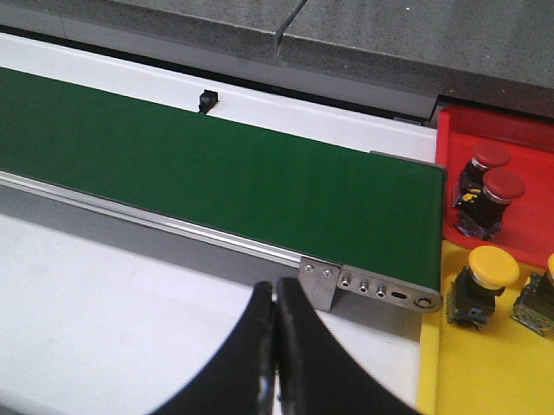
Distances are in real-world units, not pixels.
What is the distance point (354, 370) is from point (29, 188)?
41.5 centimetres

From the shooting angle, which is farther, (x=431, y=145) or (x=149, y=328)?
(x=431, y=145)

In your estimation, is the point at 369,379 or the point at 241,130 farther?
the point at 241,130

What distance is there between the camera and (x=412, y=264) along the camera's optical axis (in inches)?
13.53

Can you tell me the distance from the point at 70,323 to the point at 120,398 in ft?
0.285

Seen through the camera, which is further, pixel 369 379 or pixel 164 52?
pixel 164 52

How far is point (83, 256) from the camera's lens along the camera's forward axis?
425 mm

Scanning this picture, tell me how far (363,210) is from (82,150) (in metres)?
0.282

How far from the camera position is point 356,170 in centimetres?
42.0

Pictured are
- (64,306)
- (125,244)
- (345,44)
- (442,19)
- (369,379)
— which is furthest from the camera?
(442,19)

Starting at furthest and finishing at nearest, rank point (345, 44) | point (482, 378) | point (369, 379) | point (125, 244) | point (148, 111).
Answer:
point (345, 44), point (148, 111), point (125, 244), point (482, 378), point (369, 379)

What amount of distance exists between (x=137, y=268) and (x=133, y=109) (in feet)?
0.591

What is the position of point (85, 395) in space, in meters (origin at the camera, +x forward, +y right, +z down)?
(0.332, -0.146, 0.153)

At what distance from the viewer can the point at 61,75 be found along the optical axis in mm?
651

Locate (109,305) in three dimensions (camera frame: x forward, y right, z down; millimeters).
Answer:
(387, -149, 98)

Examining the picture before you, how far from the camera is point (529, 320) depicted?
37.6cm

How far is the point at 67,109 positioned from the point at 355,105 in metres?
0.382

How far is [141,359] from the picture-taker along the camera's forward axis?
1.151ft

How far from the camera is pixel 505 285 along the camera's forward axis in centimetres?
32.9

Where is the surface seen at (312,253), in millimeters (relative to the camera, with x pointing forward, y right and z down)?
(347, 31, 46)

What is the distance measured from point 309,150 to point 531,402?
28.6 cm

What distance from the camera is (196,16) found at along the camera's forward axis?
0.597 metres

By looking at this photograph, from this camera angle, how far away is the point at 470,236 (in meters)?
0.442
